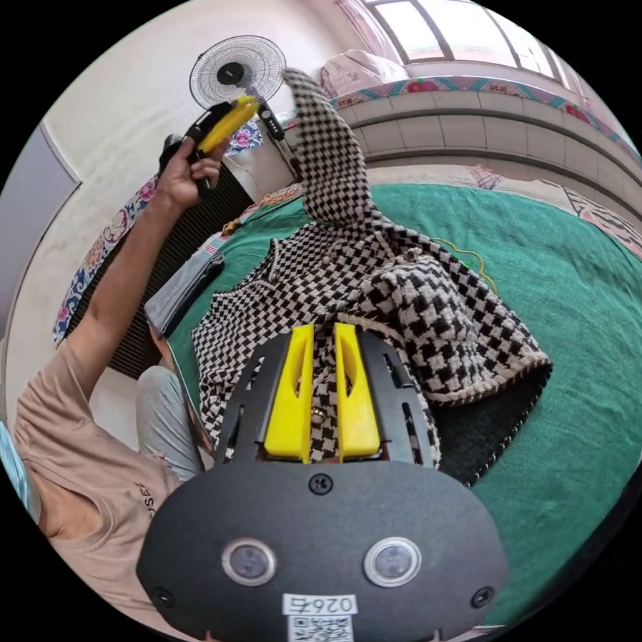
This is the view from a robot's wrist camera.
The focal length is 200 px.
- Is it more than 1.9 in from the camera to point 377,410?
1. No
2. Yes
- 2
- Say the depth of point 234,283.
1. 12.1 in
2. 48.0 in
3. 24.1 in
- 3
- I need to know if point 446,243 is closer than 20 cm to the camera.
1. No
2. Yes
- 1
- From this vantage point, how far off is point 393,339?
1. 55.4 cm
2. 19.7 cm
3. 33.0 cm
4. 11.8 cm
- 2
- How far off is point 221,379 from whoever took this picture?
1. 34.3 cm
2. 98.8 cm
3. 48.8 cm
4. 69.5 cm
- 1
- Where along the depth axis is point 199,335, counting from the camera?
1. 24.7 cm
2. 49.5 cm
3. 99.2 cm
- 2
